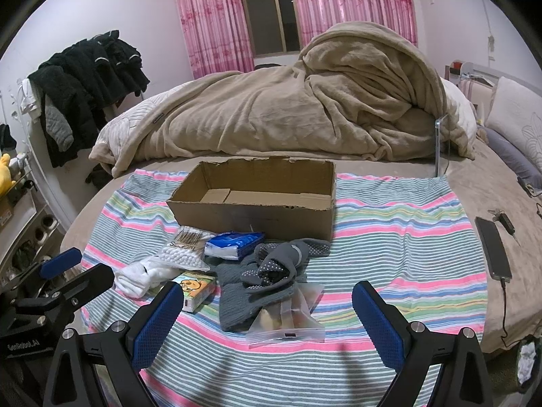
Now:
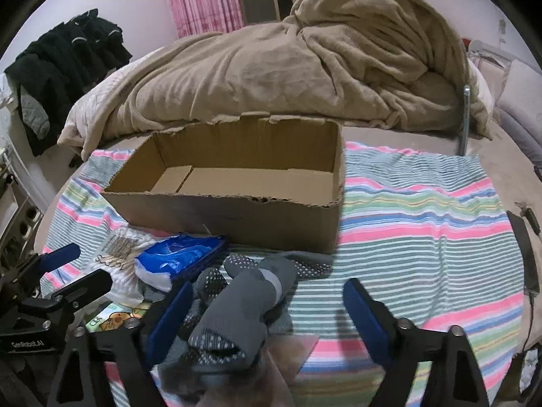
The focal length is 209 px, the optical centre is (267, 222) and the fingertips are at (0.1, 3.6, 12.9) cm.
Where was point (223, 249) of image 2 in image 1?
[263, 239]
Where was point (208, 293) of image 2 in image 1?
[259, 258]
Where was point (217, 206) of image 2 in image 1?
[264, 211]
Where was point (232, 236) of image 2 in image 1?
[267, 233]
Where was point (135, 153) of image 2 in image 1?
[188, 176]
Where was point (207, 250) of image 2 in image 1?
[255, 238]
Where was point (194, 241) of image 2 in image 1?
[245, 234]
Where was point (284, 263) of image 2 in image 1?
[302, 243]
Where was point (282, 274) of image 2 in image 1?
[301, 249]
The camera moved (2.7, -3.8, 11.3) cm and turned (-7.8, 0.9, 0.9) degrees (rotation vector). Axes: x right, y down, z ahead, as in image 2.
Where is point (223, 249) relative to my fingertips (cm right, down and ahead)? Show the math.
In image 1: (263, 239)
Lens distortion: small
With the camera's turn undone = (263, 239) rotated by (7.8, -0.9, -0.9) degrees = (260, 211)
Disparity in y = 211 - 249 = -38 px
Pixels from centre = 211 - 222 = -11 px
Depth = (focal length × move down - pixels from centre × move ahead) / disparity = (209 × (-3.8) - (-11) × 11.3) / (-38) = (-794.2 - (-124.3)) / (-38) = -669.9 / (-38) = 17.6 cm
Right of the camera = (x - centre x) × depth / focal length = (223 - 267) × 17.6 / 209 = -3.7 cm
Down from the camera = (y - centre y) × depth / focal length = (249 - 222) × 17.6 / 209 = 2.3 cm
From the fingertips = (right, down, depth) - fingertips = (-3.7, 2.3, 17.6) - (0.1, 3.6, 12.9) = (-3.8, -1.3, 4.7) cm
Between the fingers? no
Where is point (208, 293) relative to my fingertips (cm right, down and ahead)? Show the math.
In image 1: (259, 258)
Lens distortion: small
With the camera's turn undone = (259, 258) rotated by (7.8, -0.9, -0.9) degrees = (256, 229)
Disparity in y = 229 - 293 = -64 px
Pixels from centre = 229 - 222 = 7 px
Depth = (focal length × move down - pixels from centre × move ahead) / disparity = (209 × (-3.8) - 7 × 11.3) / (-64) = (-794.2 - 79.1) / (-64) = -873.3 / (-64) = 13.6 cm
Right of the camera ≈ -4.1 cm
Down from the camera ≈ 4.9 cm
From the fingertips = (right, down, depth) - fingertips = (-4.1, 4.9, 13.6) - (0.1, 3.6, 12.9) = (-4.2, 1.3, 0.7) cm
Between the fingers? maybe
